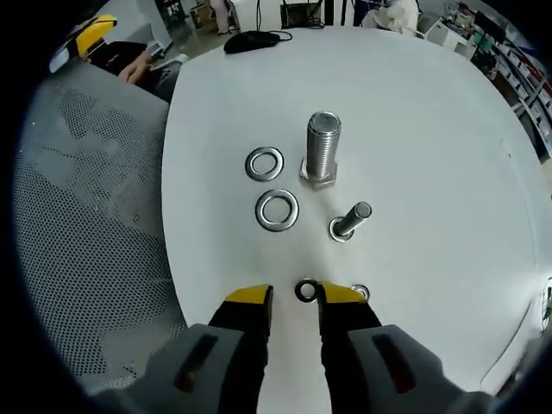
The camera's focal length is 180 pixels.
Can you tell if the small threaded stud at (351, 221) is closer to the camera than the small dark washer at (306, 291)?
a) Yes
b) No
a) Yes
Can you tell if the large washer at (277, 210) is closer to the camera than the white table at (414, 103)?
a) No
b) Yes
b) Yes
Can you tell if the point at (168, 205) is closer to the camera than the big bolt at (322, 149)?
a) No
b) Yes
a) No
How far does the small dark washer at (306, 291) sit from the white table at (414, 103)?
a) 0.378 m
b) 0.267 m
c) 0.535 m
b) 0.267 m
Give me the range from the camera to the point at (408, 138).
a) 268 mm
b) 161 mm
b) 161 mm
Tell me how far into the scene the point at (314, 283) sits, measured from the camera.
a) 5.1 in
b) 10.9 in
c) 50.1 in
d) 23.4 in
a) 5.1 in
